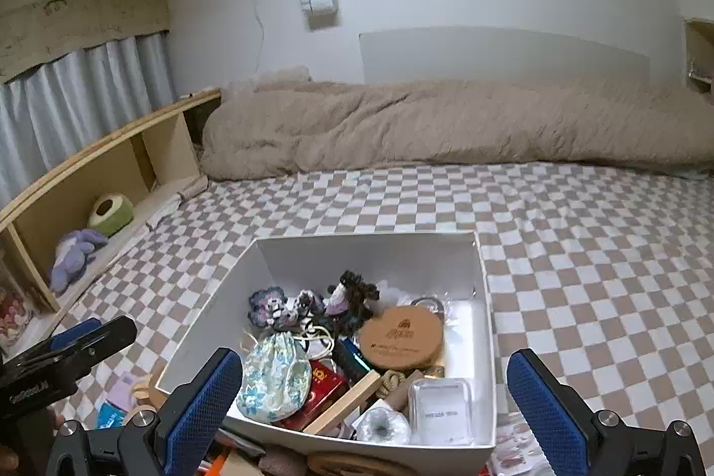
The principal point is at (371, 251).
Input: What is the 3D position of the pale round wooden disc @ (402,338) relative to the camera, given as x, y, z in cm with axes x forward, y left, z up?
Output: (33.9, -2.9, -8.7)
